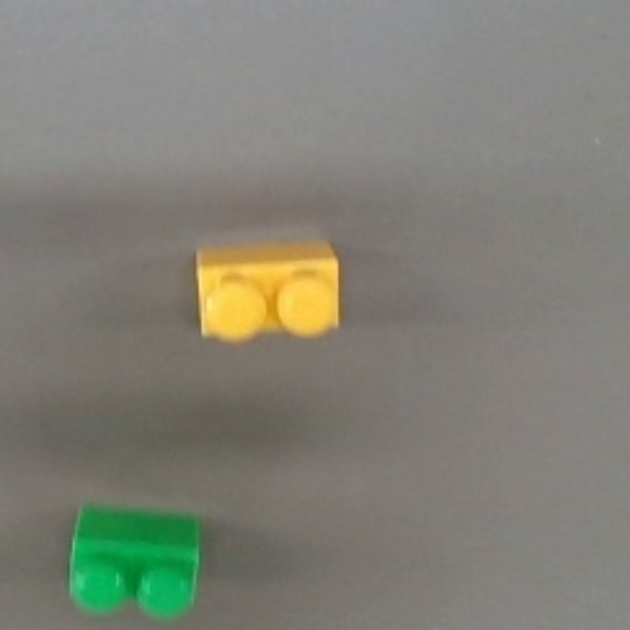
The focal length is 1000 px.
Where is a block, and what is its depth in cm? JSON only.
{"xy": [264, 287], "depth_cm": 44.6}
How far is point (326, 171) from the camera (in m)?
0.46
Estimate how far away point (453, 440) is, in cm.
50.7
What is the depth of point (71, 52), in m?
0.44
